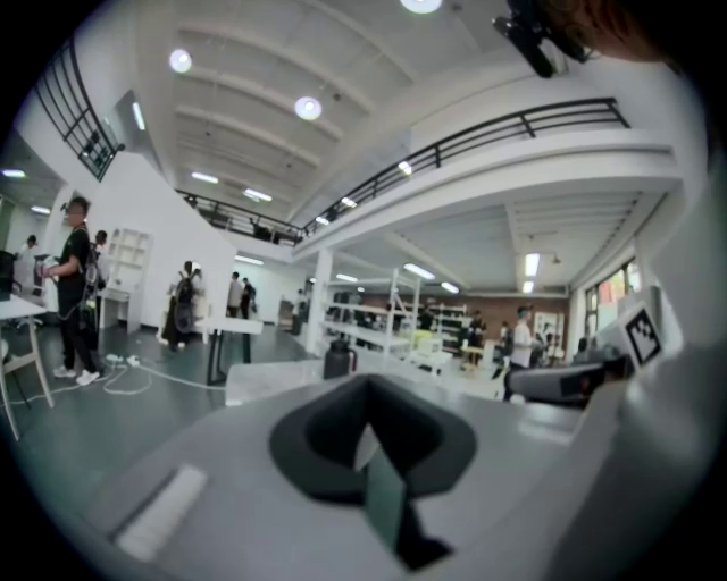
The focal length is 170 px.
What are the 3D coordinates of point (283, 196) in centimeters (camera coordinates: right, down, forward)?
(-382.3, -439.2, 699.4)

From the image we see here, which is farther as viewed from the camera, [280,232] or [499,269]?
[280,232]

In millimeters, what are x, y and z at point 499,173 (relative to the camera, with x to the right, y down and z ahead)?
(1316, -1156, 1226)

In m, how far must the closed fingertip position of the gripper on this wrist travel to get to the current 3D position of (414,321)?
2.444

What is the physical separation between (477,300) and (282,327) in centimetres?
765.0

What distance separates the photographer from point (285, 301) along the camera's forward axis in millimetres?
6102

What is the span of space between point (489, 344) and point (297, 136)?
9.451 m

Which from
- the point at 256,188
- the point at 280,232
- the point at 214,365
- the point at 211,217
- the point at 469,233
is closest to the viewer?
the point at 214,365

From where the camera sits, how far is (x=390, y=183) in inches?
105.51

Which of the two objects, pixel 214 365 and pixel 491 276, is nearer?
pixel 214 365

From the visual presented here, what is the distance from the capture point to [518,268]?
9.681 feet

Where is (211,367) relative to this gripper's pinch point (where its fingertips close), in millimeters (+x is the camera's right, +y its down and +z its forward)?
(-1681, 787, 1295)

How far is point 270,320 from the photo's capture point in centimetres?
591.3

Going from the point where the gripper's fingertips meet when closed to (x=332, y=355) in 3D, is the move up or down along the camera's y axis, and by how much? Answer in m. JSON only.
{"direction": "down", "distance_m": 0.266}

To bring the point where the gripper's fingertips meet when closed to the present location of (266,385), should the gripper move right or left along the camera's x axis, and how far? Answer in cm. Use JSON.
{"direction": "left", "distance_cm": 45.5}

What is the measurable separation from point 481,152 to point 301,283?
6696mm

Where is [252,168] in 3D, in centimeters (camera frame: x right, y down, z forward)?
(-442.8, -482.2, 518.4)

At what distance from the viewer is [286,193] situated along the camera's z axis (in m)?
6.965

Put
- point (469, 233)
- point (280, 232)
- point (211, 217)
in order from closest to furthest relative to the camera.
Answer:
point (469, 233) → point (211, 217) → point (280, 232)

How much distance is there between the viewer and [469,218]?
2210 mm

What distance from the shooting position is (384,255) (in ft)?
14.546

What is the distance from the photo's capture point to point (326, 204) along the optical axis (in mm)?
7591

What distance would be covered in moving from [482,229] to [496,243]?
0.624 metres

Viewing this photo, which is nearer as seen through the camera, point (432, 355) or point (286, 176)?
point (432, 355)

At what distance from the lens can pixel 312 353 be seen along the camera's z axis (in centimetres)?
339.9

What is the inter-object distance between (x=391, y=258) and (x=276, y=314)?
470.6 centimetres

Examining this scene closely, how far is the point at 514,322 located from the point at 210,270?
8.946 meters
